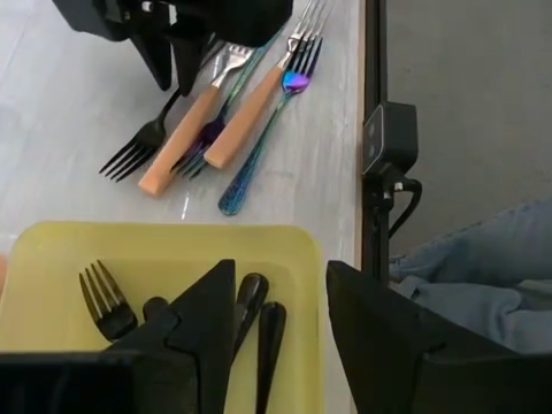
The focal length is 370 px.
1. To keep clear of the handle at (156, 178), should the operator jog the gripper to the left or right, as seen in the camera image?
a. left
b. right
b
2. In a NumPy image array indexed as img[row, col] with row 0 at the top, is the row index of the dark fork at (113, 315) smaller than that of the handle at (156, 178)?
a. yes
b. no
b
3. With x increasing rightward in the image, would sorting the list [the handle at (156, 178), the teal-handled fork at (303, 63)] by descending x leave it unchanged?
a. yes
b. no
b
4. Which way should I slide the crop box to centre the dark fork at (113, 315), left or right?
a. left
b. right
a
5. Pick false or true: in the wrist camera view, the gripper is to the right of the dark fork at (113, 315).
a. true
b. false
a
